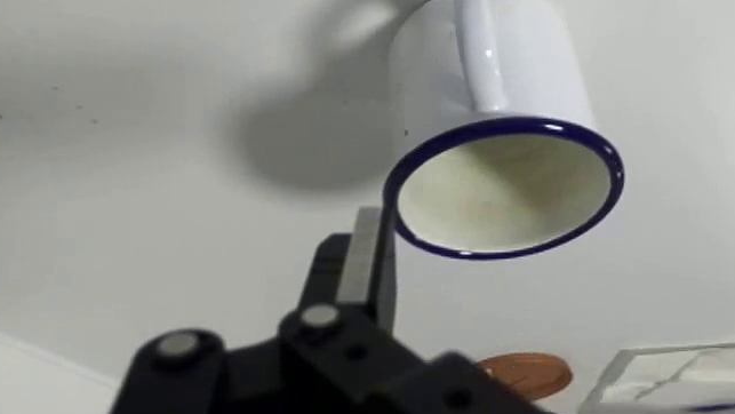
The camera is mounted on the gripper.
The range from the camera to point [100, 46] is 336 millimetres.
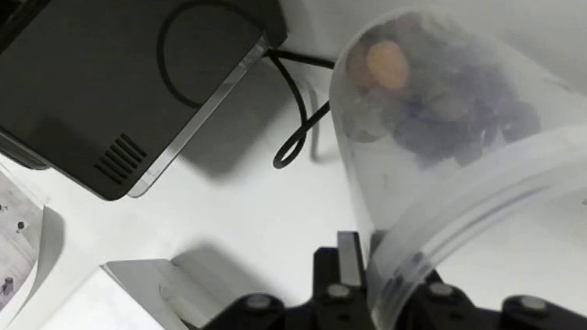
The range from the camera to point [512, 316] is 122 millimetres.
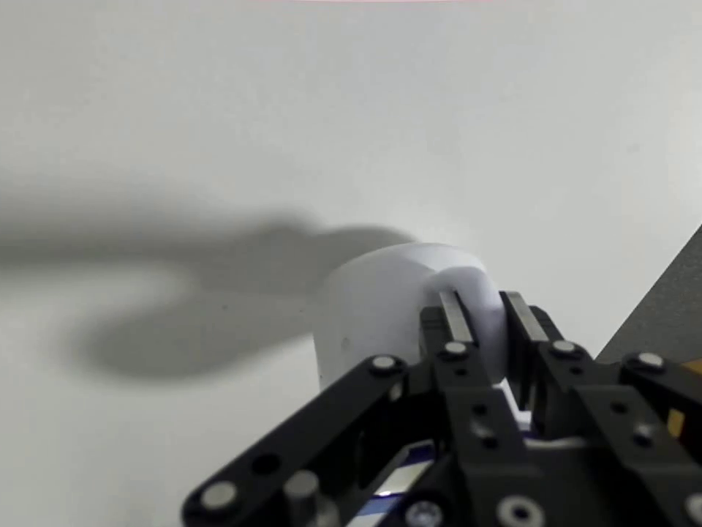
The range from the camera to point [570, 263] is 281 millimetres.
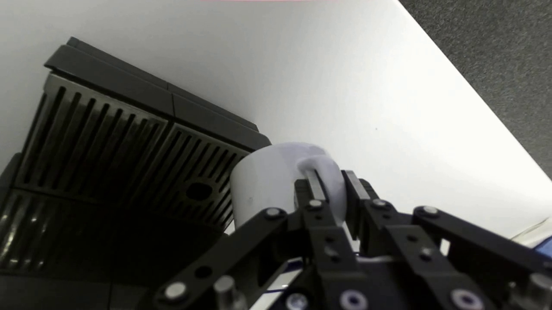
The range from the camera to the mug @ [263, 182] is 177 millimetres.
